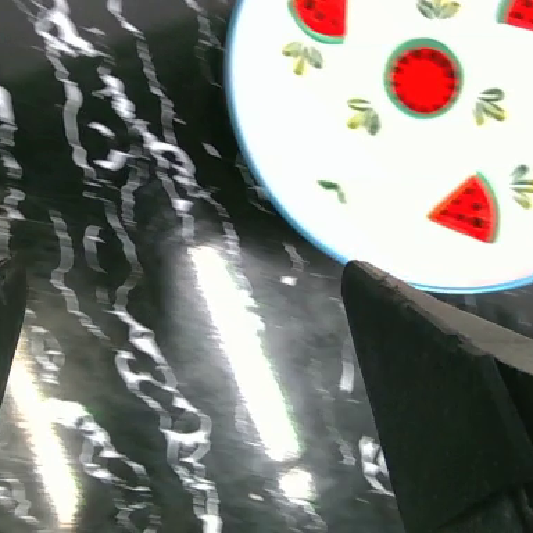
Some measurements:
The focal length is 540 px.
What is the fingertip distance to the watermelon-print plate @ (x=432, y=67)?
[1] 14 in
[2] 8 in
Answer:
[2] 8 in
